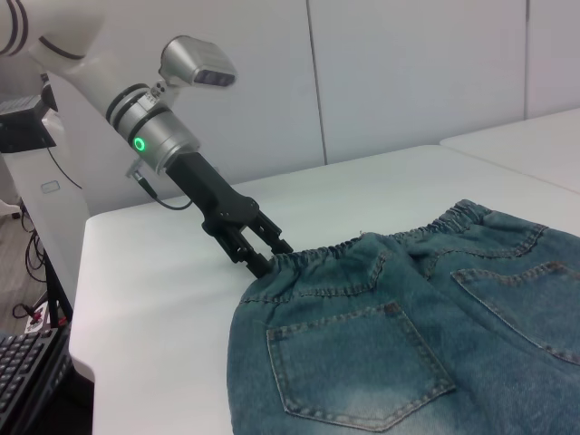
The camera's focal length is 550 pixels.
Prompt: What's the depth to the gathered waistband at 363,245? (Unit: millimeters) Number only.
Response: 549

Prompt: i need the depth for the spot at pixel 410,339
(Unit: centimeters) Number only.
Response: 43.1

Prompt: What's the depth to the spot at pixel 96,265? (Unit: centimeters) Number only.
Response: 66.5

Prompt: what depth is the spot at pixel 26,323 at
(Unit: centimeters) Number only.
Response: 215.2

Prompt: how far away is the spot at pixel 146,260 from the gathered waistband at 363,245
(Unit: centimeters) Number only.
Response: 27.1

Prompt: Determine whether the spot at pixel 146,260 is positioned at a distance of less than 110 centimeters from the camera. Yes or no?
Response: yes

